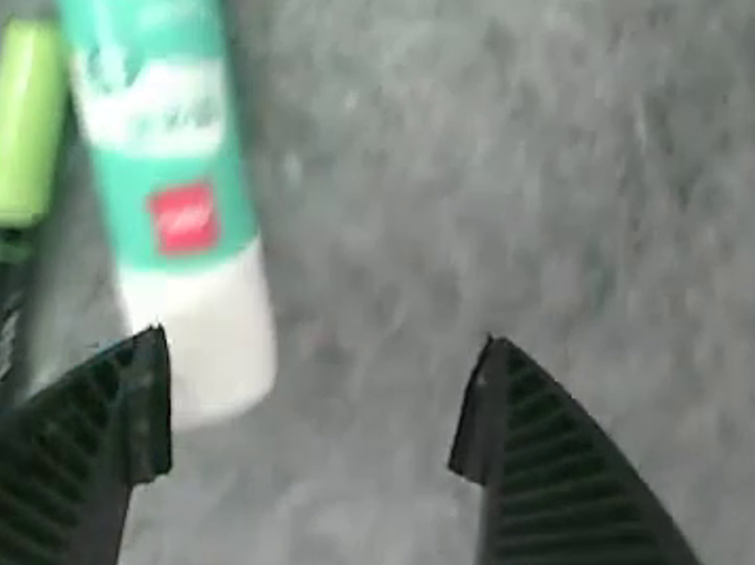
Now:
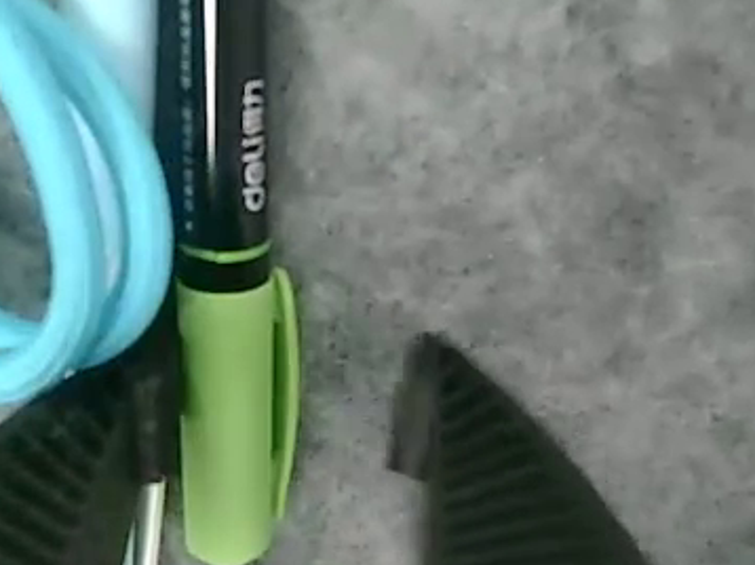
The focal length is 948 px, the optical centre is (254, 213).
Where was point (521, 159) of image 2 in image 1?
out of view
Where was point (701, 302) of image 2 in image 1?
out of view
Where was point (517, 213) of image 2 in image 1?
out of view
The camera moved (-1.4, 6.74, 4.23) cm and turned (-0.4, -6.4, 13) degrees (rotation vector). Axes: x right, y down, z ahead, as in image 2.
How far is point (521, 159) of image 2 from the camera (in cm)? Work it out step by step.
Same point in image 1: out of view, so can't triangulate
Estimated depth ≈ 12.0 cm
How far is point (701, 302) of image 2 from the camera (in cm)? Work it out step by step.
Same point in image 1: out of view, so can't triangulate
Estimated depth ≈ 12.8 cm
